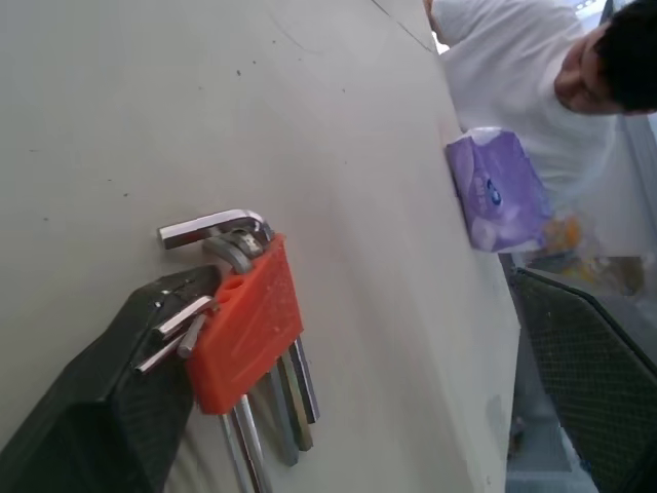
Give the depth of the hex key holder at (246, 325) relative to the camera. Roughly is fine.

Depth: 83 millimetres.

camera to the point at (187, 222) distance pls
Roughly is fine.

Estimated at 98 millimetres.

Let me know the depth of the point at (553, 35). Roughly is fine.

About 813 millimetres.

Let me check the distance from the hex key holder at (246, 325) to the point at (243, 171). Roughly is fine.

Looks like 64 millimetres.

How far does the point at (264, 451) lie from the point of view of this shot? Roughly is fine.

Around 106 millimetres.

